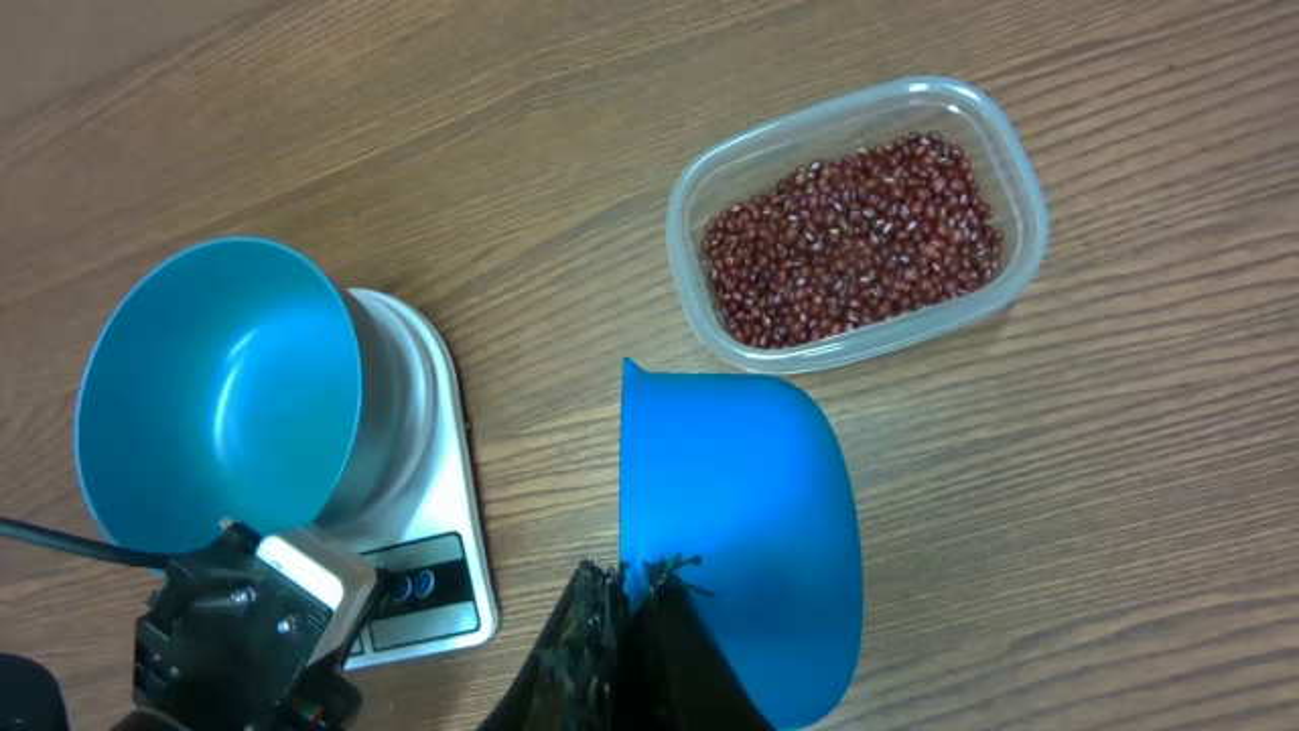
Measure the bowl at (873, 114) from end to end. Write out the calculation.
Real span: about 16.0 cm
Endpoints: (676, 287), (1030, 169)
Span in pixels = sqrt((1030 - 676)^2 + (287 - 169)^2) = 373 px
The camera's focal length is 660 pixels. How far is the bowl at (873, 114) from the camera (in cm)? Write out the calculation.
Distance = focal length * real span / span in pixels = 660 * 16.0 / 373 = 28.3 cm
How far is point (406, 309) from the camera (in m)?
0.398
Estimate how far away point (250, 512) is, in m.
0.367
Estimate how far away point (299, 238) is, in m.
0.450
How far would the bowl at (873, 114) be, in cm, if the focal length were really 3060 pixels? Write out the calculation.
Distance = focal length * real span / span in pixels = 3060 * 16.0 / 373 = 131.3 cm
